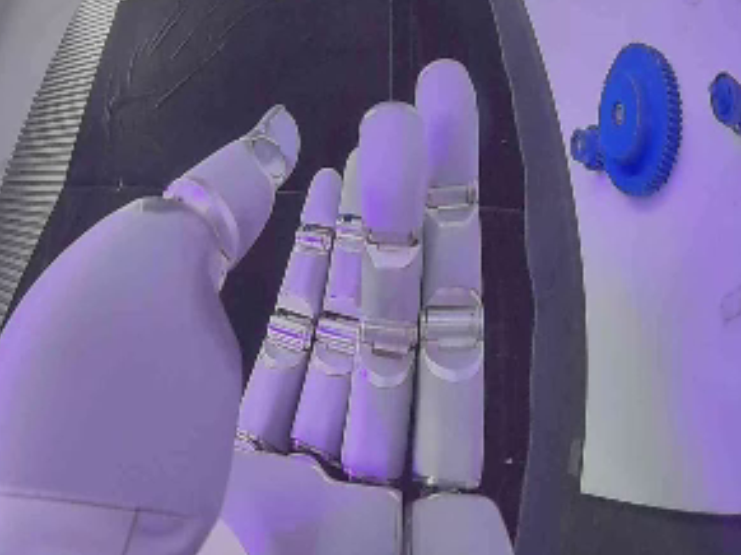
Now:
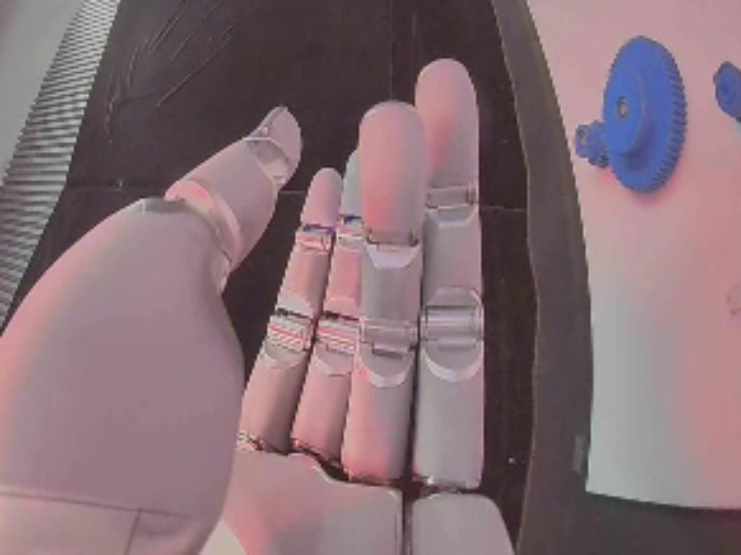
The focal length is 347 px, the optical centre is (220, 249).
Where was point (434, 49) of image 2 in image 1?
[433, 50]
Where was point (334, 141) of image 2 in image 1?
[333, 141]
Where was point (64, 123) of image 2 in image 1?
[63, 122]
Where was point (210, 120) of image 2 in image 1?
[209, 121]
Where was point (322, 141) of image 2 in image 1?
[320, 141]
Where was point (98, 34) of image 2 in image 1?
[96, 34]
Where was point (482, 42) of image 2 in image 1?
[481, 43]
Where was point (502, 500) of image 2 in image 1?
[501, 500]
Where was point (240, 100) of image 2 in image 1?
[239, 100]
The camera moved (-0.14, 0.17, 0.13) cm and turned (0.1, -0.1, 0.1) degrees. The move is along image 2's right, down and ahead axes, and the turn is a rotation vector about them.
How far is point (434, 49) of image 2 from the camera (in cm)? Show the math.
Same point in image 1: (433, 50)
Lens distortion: too large to triangulate
Estimated depth ≈ 72.3 cm
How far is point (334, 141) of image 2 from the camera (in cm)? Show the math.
Same point in image 1: (333, 141)
Lens distortion: too large to triangulate
Estimated depth ≈ 77.5 cm
